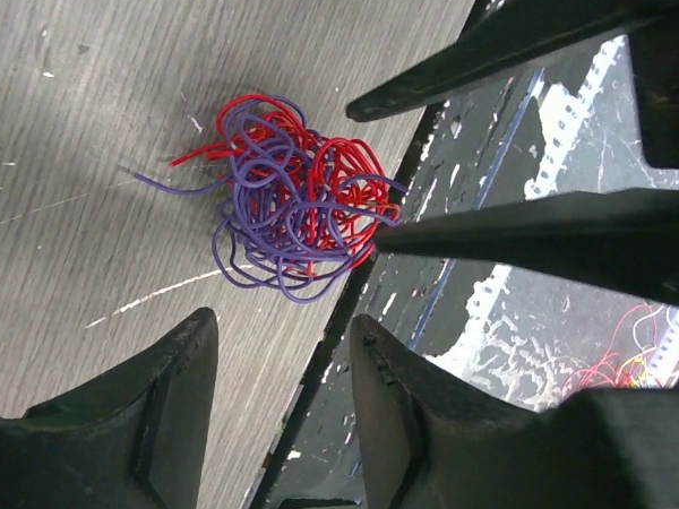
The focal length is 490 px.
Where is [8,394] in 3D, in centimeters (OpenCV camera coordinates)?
(-13.8, 5.8, 18.9)

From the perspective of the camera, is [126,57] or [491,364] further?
[491,364]

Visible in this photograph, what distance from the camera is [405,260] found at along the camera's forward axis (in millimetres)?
303

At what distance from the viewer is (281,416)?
0.286m

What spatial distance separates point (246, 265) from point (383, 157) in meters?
0.094

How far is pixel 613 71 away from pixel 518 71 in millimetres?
298

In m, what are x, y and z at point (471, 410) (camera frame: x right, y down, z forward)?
(0.020, 0.023, 0.075)

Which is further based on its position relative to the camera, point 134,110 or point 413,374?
point 134,110

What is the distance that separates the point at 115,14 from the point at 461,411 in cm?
17.7

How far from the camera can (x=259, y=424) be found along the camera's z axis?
0.911 ft

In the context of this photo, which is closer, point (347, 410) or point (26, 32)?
point (26, 32)

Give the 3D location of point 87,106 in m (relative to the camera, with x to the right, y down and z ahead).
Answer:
(-0.094, -0.055, 0.174)

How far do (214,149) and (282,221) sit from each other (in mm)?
58

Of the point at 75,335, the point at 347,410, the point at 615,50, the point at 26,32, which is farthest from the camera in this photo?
the point at 615,50

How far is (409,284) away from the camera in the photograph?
0.311 metres

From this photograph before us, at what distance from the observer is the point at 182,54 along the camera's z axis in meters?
0.189

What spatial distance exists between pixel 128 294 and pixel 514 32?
0.576ft

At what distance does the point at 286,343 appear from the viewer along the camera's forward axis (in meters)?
0.270

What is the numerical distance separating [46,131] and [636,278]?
0.185m

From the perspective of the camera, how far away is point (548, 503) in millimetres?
44

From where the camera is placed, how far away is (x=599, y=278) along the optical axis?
10.8 centimetres

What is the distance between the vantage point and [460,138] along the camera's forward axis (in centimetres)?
29.5

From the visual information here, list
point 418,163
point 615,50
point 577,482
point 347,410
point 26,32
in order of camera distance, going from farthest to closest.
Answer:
point 615,50, point 347,410, point 418,163, point 26,32, point 577,482
